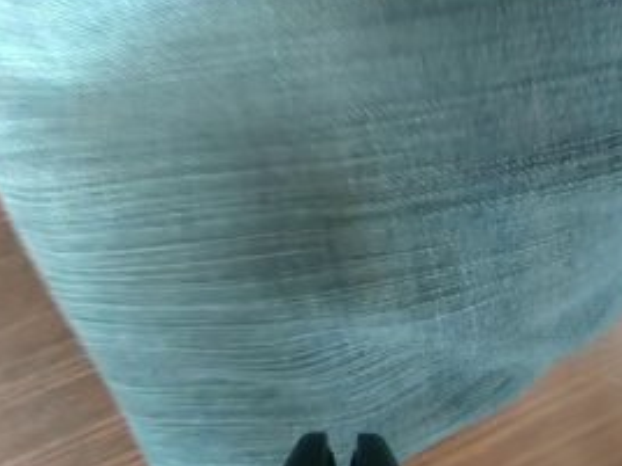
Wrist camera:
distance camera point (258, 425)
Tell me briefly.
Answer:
Approximately 19.1cm.
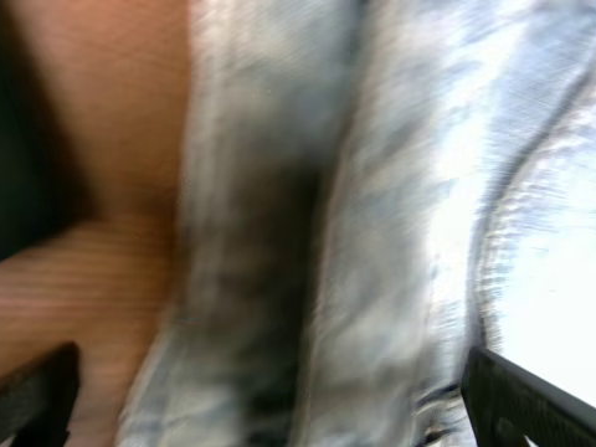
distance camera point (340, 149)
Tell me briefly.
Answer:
Approximately 12.8cm.
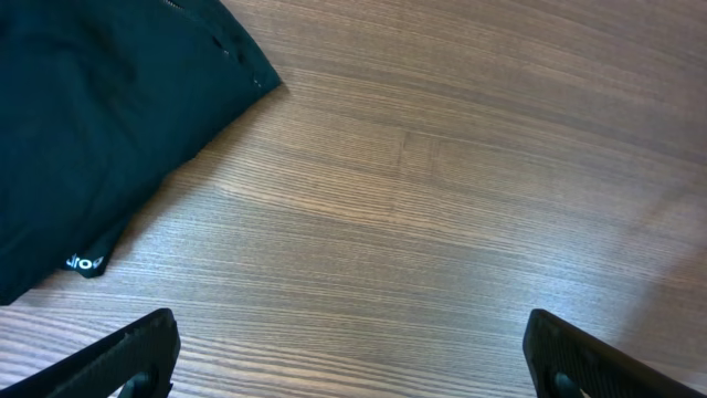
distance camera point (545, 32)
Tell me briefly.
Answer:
Approximately 40.7cm.
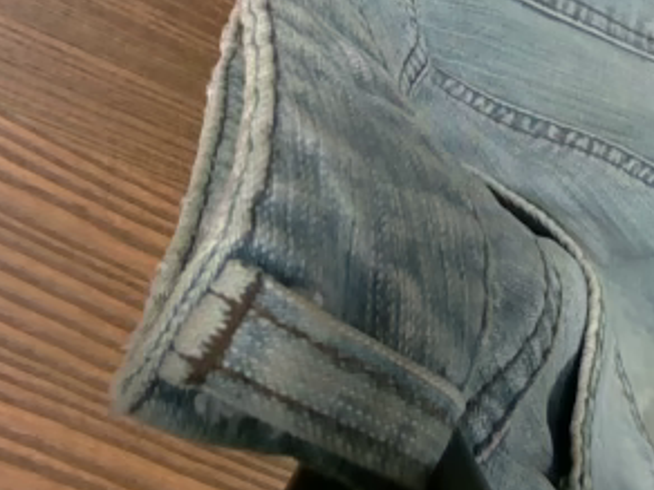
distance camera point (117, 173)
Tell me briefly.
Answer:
Approximately 24.2cm.
